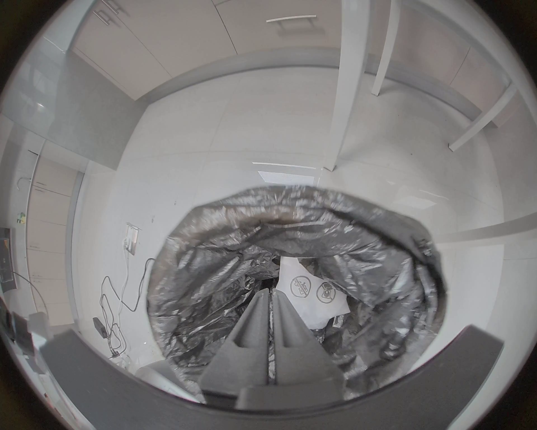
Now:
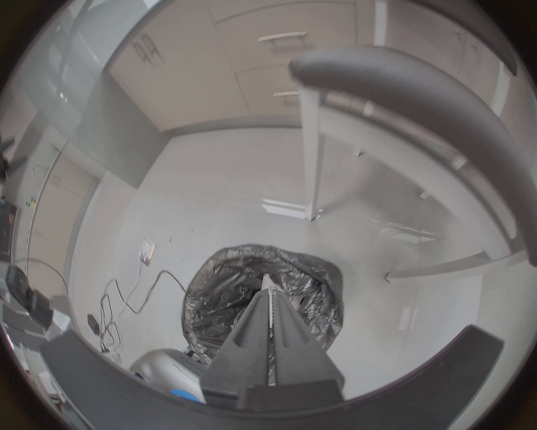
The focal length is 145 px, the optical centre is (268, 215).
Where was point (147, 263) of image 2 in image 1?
[132, 252]
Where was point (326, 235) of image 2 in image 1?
[355, 189]
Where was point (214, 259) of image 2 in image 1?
[178, 236]
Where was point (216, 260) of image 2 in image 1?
[180, 239]
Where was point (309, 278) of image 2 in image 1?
[406, 257]
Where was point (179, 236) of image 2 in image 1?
[161, 212]
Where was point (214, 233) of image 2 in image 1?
[202, 202]
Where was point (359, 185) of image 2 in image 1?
[385, 127]
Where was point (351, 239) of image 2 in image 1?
[386, 194]
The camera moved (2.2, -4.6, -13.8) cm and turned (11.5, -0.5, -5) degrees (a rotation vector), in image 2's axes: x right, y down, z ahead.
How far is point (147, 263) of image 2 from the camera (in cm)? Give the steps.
In image 1: (132, 252)
Lens distortion: too large to triangulate
Estimated depth ≈ 56.5 cm
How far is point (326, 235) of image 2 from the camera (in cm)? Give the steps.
In image 1: (355, 189)
Lens distortion: too large to triangulate
Estimated depth ≈ 45.4 cm
